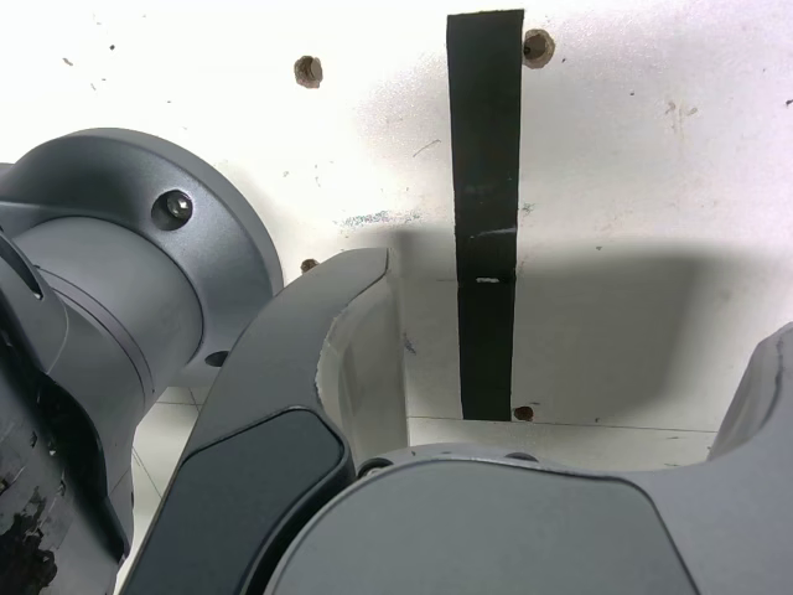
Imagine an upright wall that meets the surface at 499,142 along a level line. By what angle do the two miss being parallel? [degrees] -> 89 degrees.
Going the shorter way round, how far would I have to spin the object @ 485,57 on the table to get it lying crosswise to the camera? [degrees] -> 84 degrees.
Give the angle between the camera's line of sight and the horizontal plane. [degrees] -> 56 degrees.
